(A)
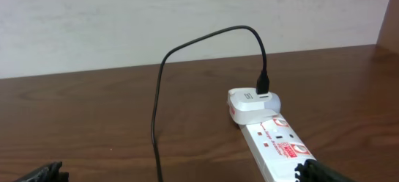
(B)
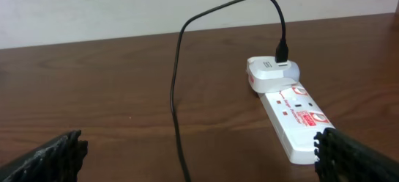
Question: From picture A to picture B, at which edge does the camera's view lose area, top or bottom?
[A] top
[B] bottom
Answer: [A] top

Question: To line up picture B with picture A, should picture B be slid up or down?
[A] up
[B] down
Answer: [B] down

